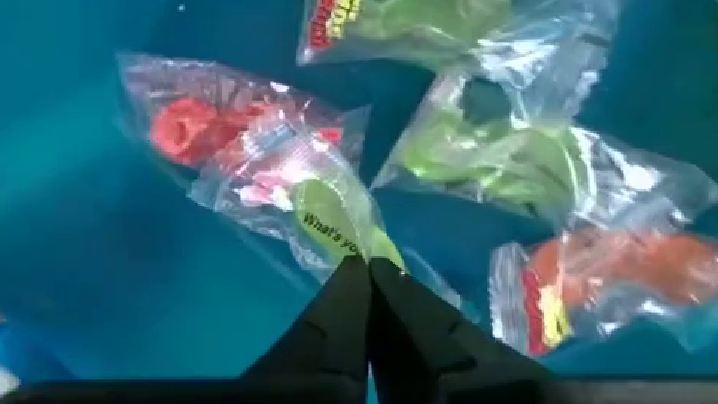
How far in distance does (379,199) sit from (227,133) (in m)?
0.05

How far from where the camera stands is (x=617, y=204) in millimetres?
123

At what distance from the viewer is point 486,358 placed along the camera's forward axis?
0.06 m

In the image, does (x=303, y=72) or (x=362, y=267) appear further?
(x=303, y=72)

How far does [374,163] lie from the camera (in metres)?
0.14

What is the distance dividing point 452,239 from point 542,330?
0.114 ft

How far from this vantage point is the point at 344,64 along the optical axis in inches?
4.86

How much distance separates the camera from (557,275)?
135 millimetres

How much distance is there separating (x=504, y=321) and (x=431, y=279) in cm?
2.4

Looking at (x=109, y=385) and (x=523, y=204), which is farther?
(x=523, y=204)

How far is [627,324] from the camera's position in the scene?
140 millimetres

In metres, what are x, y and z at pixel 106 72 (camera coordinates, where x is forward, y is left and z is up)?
(0.130, 0.071, 0.036)

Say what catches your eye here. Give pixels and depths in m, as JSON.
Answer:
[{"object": "pink candy", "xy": [237, 149], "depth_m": 0.130}]

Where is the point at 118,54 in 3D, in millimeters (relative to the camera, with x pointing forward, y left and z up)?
(128, 67, 41)

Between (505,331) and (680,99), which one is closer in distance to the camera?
(680,99)

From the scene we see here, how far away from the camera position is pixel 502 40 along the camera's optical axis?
0.358 feet

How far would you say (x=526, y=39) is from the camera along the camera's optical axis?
108 millimetres

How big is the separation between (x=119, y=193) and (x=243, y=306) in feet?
0.17
